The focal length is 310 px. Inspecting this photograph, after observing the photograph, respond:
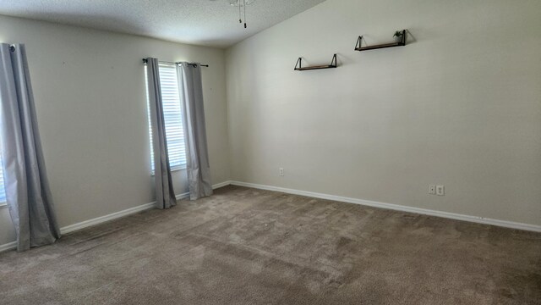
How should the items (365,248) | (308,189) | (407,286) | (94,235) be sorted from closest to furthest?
(407,286) → (365,248) → (94,235) → (308,189)

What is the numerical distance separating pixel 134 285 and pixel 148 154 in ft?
7.44

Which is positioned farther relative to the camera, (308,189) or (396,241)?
(308,189)

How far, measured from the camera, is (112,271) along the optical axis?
8.91 feet

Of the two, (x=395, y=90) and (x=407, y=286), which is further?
(x=395, y=90)

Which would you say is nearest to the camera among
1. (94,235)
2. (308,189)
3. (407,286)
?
(407,286)

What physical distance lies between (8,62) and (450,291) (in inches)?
171

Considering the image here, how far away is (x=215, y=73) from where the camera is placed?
5402 millimetres

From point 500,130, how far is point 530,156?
363mm

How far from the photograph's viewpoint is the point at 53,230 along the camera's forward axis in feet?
11.2

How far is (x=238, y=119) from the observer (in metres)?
5.54

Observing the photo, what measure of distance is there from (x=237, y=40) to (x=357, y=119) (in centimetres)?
241

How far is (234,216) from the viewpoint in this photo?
4023mm

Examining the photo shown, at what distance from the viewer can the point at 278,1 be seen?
3.98m

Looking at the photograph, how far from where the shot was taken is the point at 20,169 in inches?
123

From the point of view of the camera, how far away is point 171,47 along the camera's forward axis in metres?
4.66

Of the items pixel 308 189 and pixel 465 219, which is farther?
pixel 308 189

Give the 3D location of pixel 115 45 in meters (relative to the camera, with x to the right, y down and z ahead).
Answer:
(-1.97, -1.35, 3.98)

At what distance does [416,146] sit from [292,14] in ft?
8.27

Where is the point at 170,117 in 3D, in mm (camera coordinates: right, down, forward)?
(-1505, -527, 4719)

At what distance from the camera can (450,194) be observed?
12.0 feet

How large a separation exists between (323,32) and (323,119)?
120 cm

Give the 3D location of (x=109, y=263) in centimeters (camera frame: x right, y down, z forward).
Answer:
(-147, 101, 286)
